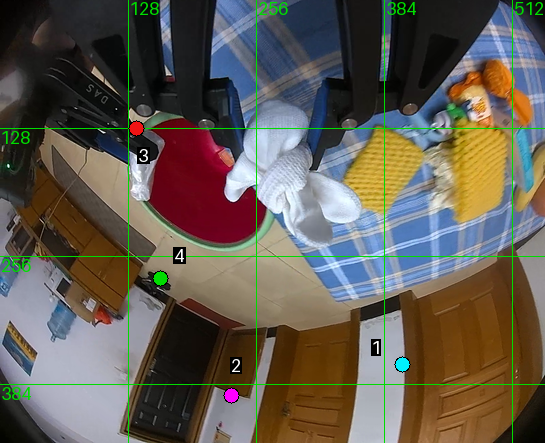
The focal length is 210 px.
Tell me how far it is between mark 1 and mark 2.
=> 1.90 metres
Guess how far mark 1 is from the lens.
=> 0.92 metres
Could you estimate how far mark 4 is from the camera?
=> 1.90 metres
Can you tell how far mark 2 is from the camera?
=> 1.72 metres
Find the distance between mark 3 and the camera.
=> 0.80 metres
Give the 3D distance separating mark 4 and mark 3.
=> 1.62 metres
